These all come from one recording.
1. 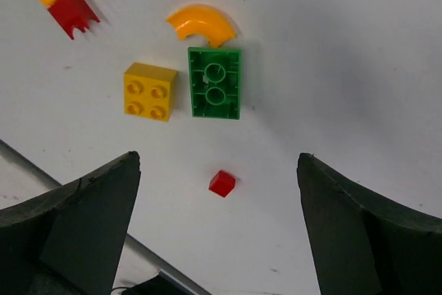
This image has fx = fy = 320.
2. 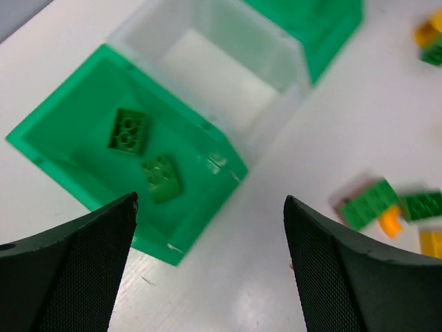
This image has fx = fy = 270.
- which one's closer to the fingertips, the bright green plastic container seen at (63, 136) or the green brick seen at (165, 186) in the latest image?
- the green brick
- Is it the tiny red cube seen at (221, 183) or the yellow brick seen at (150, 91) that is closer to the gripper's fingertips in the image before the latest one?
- the yellow brick
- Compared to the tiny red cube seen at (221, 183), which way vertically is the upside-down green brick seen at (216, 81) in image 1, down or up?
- up
